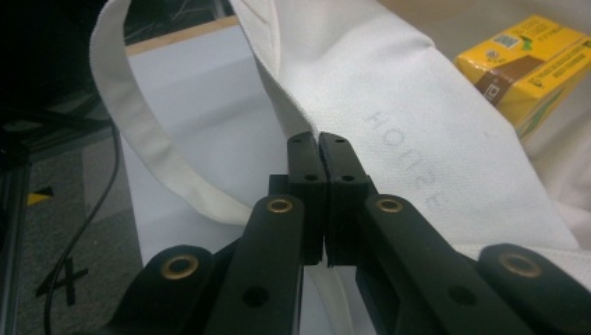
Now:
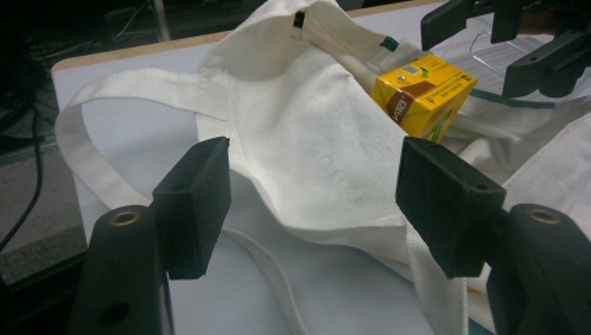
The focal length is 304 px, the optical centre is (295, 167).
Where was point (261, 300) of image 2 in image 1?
[312, 314]
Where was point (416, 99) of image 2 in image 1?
[515, 83]
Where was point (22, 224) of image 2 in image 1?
[106, 197]
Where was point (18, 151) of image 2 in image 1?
[99, 132]
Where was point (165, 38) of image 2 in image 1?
[220, 14]
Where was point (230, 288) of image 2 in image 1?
hidden
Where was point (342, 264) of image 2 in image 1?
hidden
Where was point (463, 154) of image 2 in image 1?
[572, 145]
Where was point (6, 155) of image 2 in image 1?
[90, 136]
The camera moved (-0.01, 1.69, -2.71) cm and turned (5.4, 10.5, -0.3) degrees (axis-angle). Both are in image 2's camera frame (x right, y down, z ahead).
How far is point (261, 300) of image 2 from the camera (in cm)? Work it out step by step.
Same point in image 1: (312, 314)
Lens distortion: small
Corrected for the turn = (312, 314) rotated by (-5.4, -10.5, 0.3) degrees = (255, 352)
Parallax in y = 352 - 300 = 52 px
Pixels from centre = 352 - 167 = 185 px
Depth = (focal length × move down - pixels from centre × move ahead) / parallax = (304 × 1.69 - 185 × (-2.71)) / 52 = (513.76 - (-501.35)) / 52 = 1015.11 / 52 = 19.5 cm
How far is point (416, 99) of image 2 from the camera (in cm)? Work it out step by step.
Same point in image 1: (515, 83)
Lens distortion: small
Corrected for the turn = (515, 83) rotated by (-5.4, -10.5, 0.3) degrees = (436, 121)
Parallax in y = 121 - 99 = 22 px
Pixels from centre = 121 - 167 = -46 px
Depth = (focal length × move down - pixels from centre × move ahead) / parallax = (304 × 1.69 - (-46) × (-2.71)) / 22 = (513.76 - 124.66) / 22 = 389.1 / 22 = 17.7 cm
